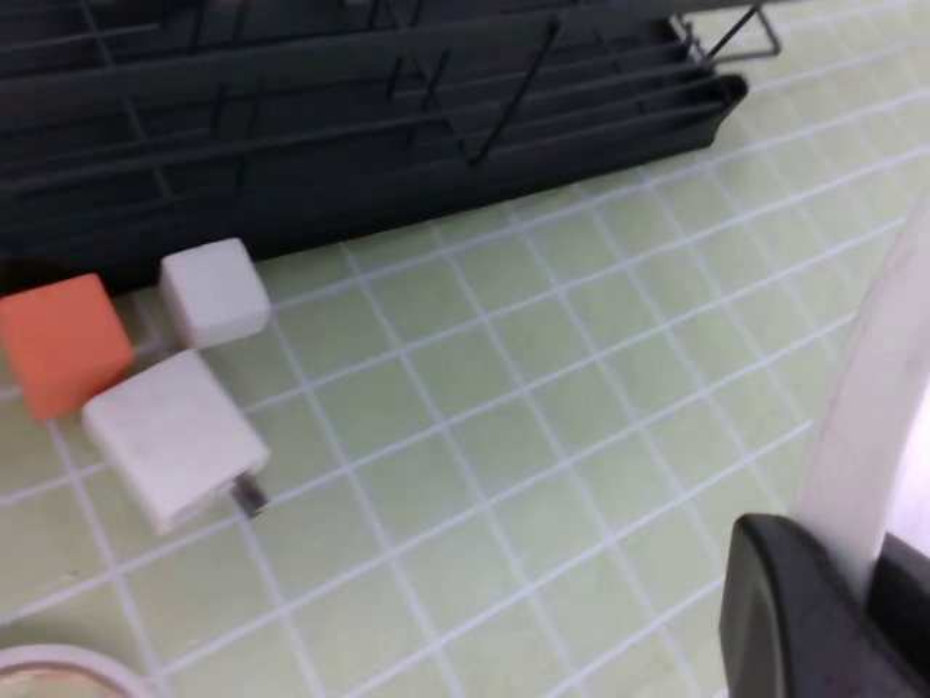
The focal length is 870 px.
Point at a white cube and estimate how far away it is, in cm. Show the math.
Position in the image: (214, 291)
Edge pixels: (198, 247), (229, 341)
Apparent size = √((229 − 198)² + (341 − 247)²) = 99 px
Actual size ≈ 4.0 cm
Distance from the camera = focal length × actual size ÷ apparent size = 870 × 4.0 ÷ 99 = 35.2 cm
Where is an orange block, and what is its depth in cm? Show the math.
Position in the image: (61, 343)
Edge pixels: (40, 287), (89, 397)
Apparent size = √((89 − 40)² + (397 − 287)²) = 120 px
Actual size ≈ 4.3 cm
Distance from the camera = focal length × actual size ÷ apparent size = 870 × 4.3 ÷ 120 = 31.2 cm
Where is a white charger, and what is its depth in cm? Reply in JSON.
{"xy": [175, 435], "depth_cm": 32.0}
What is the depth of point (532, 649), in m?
0.360
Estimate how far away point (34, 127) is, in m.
0.383
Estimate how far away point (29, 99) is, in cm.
24.9
